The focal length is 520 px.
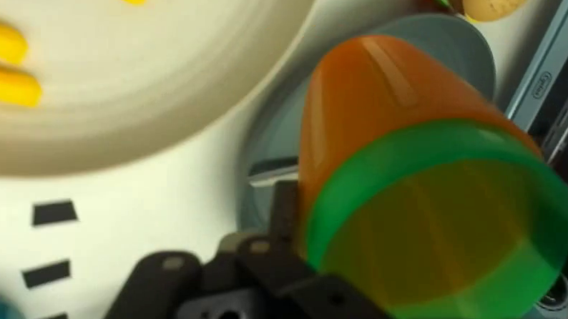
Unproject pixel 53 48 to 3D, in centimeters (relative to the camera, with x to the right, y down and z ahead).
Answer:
(-11.2, -5.4, 26.2)

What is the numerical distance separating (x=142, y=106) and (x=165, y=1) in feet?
0.198

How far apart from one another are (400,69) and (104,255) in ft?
0.879

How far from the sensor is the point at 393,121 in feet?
0.438

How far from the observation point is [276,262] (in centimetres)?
11.5

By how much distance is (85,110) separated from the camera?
0.286 meters

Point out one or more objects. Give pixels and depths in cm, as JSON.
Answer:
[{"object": "round cream plate", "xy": [212, 112], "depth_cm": 30.7}, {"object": "green cup", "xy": [400, 91], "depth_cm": 14.6}]

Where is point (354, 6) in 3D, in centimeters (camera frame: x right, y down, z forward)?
(4.8, -10.3, 34.7)

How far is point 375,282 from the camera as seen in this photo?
0.165 m

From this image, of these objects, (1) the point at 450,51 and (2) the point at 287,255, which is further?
(1) the point at 450,51

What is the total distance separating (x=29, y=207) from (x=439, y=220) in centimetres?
23.8

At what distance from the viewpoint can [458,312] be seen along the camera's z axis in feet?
0.520

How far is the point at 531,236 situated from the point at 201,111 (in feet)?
0.667

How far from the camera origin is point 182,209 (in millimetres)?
372

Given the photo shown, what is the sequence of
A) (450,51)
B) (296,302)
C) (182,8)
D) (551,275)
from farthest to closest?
(450,51) → (182,8) → (551,275) → (296,302)

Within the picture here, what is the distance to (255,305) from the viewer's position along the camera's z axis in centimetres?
11.4

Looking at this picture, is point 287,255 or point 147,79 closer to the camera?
point 287,255

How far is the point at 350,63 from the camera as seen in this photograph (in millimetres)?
179
